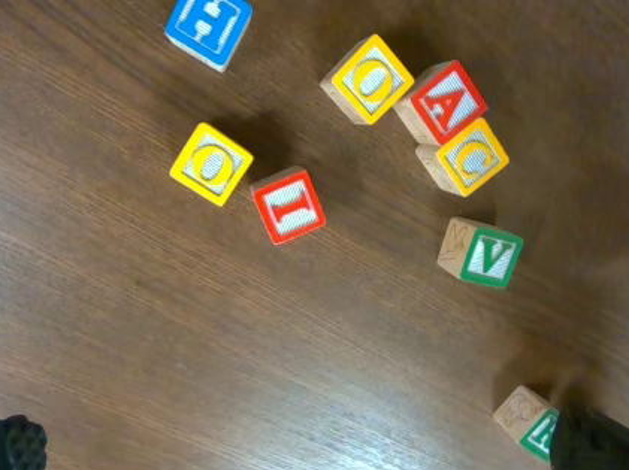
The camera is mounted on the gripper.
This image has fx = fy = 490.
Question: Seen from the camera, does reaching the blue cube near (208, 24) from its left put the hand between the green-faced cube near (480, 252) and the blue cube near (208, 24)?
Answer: no

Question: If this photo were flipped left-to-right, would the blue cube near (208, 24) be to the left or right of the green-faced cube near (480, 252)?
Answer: right

